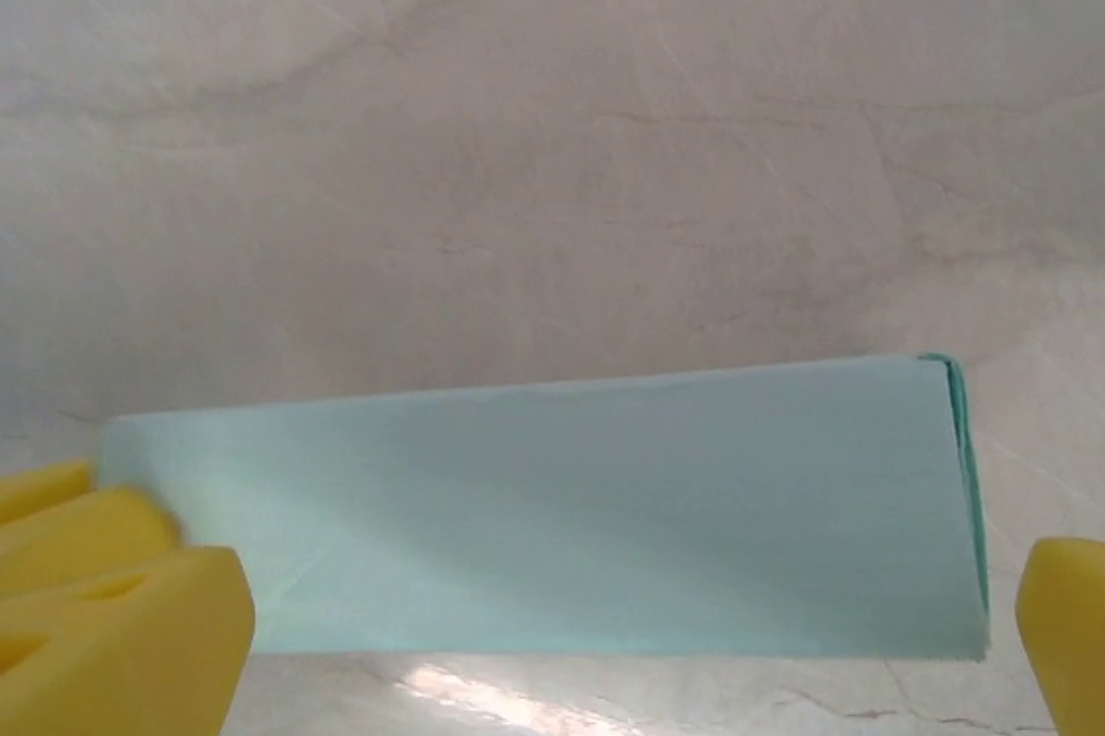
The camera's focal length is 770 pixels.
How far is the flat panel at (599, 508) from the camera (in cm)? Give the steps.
Real size ≈ 13.2 cm
Edge pixels: (167, 508), (980, 508)
Apparent size = 980 − 167 = 813 px
Depth = focal length × real size ÷ apparent size = 770 × 13.2 ÷ 813 = 12.5 cm
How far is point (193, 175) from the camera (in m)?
0.260
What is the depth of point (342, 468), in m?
0.127
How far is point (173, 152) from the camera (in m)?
0.262
